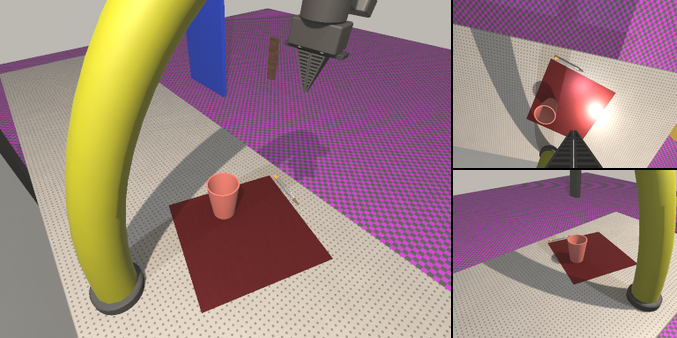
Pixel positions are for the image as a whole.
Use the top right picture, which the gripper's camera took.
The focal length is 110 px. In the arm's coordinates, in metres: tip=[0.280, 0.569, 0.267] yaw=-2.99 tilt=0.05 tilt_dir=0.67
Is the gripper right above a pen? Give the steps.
Pen: at (568, 63)
Going straight down, the gripper lands at: (576, 78)
Gap right in the picture ≈ -0.028 m
Gap up in the picture ≈ 0.051 m
Picture right, in the arm's axes = (cos(yaw), sin(yaw)) = (cos(-2.99), sin(-2.99)) = (-0.989, -0.151)
Picture up, in the arm's axes = (-sin(yaw), cos(yaw)) = (0.151, -0.989)
Move = gap right * picture right + gap up * picture up = -0.028 * (-0.989, -0.151) + 0.051 * (0.151, -0.989) = (0.035, -0.046) m
Goal = tip + move = (0.280, 0.569) + (0.035, -0.046) = (0.315, 0.523) m
Length of the move = sqrt(0.035^2 + (-0.046)^2) = 0.058 m
Lined up (within 0.02 m)? 0.058 >= 0.02, so no
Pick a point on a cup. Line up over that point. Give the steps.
Cup: at (546, 112)
Going straight down, the gripper lands at: (576, 78)
Gap right in the picture ≈ -0.109 m
Gap up in the picture ≈ -0.117 m
Picture right, in the arm's axes = (cos(yaw), sin(yaw)) = (cos(-2.99), sin(-2.99)) = (-0.989, -0.151)
Picture up, in the arm's axes = (-sin(yaw), cos(yaw)) = (0.151, -0.989)
Move = gap right * picture right + gap up * picture up = -0.109 * (-0.989, -0.151) + (-0.117) * (0.151, -0.989) = (0.090, 0.132) m
Goal = tip + move = (0.280, 0.569) + (0.090, 0.132) = (0.370, 0.701) m
Length of the move = sqrt(0.090^2 + 0.132^2) = 0.160 m
Already lined up (within 0.02 m)? 0.160 >= 0.02, so no
